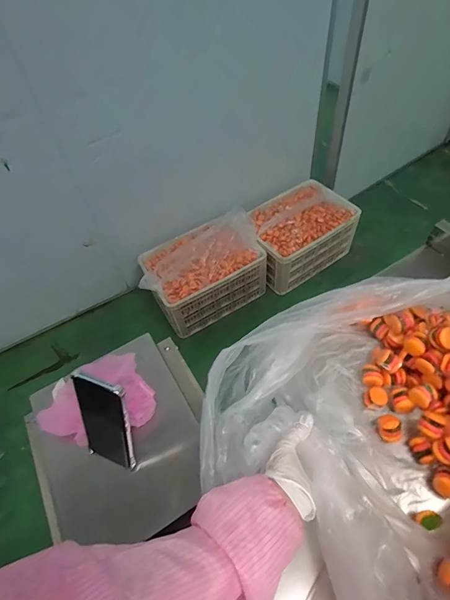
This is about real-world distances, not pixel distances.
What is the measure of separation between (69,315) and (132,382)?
1.303 m

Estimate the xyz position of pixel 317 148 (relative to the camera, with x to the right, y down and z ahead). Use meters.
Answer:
(0.459, -0.750, 1.715)

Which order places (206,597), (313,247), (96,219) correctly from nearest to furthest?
(206,597)
(96,219)
(313,247)

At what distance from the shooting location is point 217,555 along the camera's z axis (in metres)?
0.331

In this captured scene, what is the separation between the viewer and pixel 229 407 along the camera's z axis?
0.517 m

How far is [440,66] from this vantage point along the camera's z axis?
1.693 m

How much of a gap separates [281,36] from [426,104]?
1000 millimetres

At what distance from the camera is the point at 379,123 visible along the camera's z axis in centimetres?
168.8

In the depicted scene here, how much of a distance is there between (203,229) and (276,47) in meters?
0.724

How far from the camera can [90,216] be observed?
1328 millimetres

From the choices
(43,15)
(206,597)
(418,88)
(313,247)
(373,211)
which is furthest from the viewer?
(373,211)

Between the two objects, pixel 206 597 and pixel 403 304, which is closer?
pixel 206 597

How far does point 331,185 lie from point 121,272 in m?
1.157

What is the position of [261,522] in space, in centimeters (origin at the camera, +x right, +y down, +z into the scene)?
(3.6, 22.1, 34.5)

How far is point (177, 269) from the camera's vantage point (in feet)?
4.623

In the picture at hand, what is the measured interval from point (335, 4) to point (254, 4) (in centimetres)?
37.7

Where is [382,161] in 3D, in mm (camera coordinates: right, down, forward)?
(866, -761, 1903)

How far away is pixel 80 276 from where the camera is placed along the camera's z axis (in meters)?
1.620

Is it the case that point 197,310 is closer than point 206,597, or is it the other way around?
point 206,597

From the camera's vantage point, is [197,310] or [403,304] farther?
[197,310]

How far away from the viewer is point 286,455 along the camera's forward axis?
41.8 centimetres

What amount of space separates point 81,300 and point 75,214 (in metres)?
0.541

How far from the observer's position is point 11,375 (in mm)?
1519
